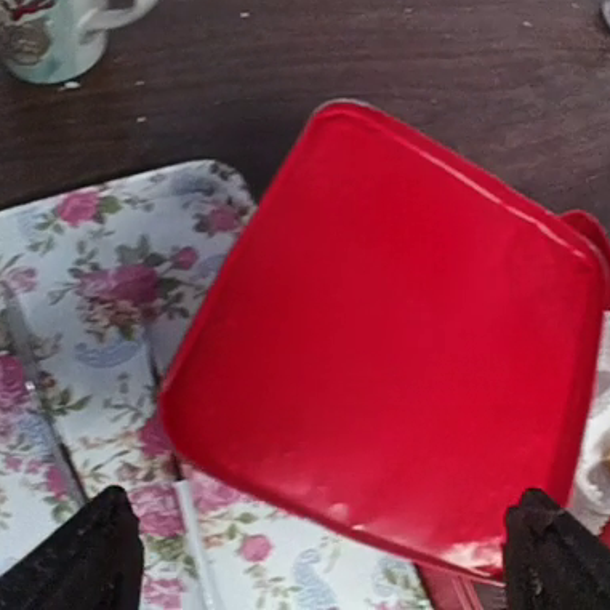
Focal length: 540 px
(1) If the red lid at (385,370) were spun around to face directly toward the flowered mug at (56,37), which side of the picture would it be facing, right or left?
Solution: Left
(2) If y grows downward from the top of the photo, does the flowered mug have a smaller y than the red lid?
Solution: Yes
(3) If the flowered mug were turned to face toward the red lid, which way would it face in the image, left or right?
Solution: Right
